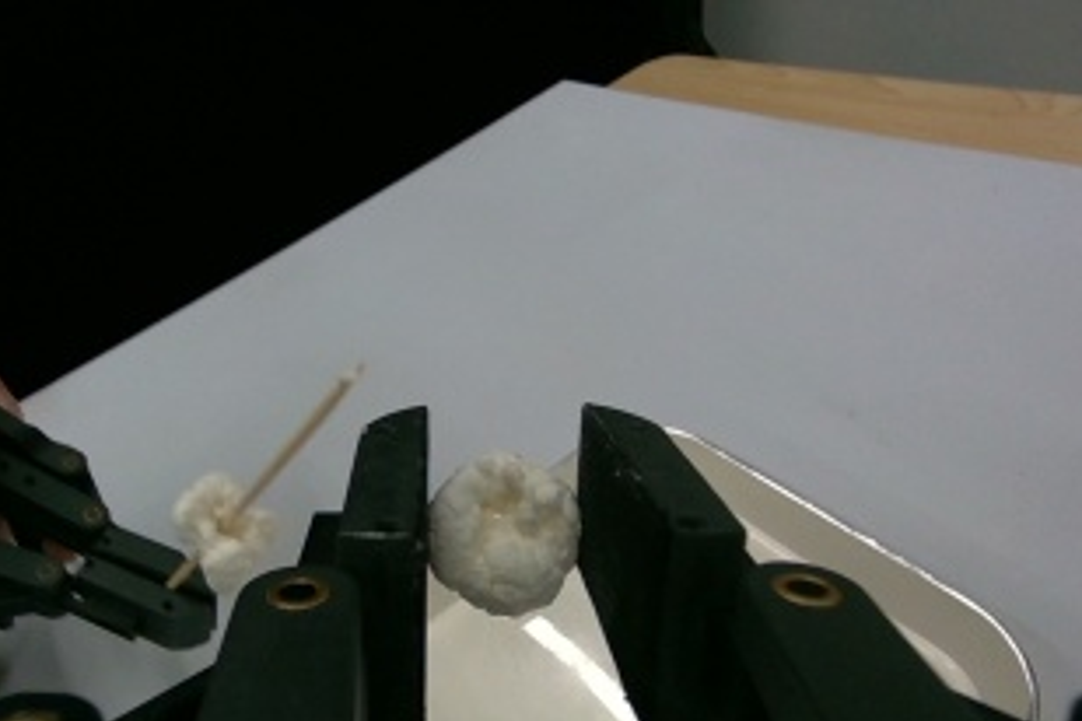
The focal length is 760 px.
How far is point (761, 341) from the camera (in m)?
0.314
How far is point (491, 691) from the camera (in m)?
0.240
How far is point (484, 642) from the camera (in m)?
0.253
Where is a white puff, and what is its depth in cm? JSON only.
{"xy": [505, 516], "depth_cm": 8.6}
